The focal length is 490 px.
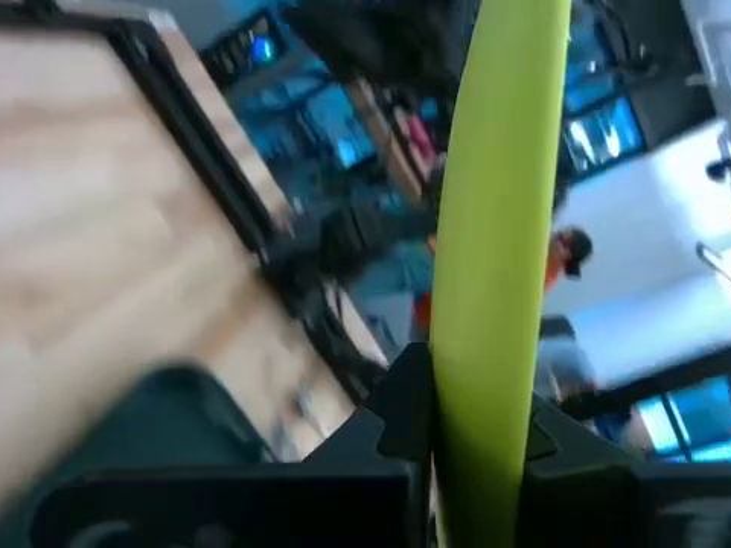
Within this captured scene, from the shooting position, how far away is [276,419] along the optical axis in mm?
567

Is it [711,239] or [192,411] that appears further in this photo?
[711,239]

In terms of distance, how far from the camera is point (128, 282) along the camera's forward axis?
1.538 ft

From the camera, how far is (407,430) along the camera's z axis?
0.07 metres

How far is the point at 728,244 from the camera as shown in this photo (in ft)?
13.14

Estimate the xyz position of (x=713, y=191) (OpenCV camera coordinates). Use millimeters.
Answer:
(2973, -710, 4033)

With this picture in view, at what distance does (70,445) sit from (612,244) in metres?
4.57

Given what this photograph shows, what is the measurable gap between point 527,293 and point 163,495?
2.04 inches

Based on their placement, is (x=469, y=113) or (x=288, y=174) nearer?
(x=469, y=113)

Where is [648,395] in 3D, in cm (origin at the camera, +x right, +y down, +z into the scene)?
(38.9, 16.7, 65.4)

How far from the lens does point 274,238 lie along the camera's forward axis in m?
0.70

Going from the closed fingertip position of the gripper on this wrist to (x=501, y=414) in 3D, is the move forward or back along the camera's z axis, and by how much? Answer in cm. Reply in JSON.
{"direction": "back", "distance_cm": 4.2}

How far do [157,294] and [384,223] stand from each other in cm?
29.8

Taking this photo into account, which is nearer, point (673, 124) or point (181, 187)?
point (181, 187)

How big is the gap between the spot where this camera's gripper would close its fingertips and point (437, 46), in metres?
0.31

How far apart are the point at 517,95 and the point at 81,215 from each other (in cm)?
47.6

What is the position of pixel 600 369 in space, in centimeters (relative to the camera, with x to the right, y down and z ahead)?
(210.0, 84.9, 426.9)

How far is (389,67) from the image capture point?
14.29 inches

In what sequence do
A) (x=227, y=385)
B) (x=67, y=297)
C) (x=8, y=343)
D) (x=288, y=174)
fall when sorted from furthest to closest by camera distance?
1. (x=288, y=174)
2. (x=227, y=385)
3. (x=67, y=297)
4. (x=8, y=343)

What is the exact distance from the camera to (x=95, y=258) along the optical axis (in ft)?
1.47

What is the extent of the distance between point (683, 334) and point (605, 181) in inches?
58.44

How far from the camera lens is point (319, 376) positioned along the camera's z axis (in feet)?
2.26

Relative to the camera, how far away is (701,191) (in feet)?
13.30

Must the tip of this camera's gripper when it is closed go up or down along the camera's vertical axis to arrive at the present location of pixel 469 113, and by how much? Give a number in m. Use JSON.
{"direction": "up", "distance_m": 0.045}

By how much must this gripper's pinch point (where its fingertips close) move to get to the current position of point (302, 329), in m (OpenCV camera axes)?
(-0.104, 0.058, 0.592)

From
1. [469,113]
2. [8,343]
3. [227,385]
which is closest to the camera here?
[469,113]

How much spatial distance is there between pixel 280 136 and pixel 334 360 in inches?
98.97
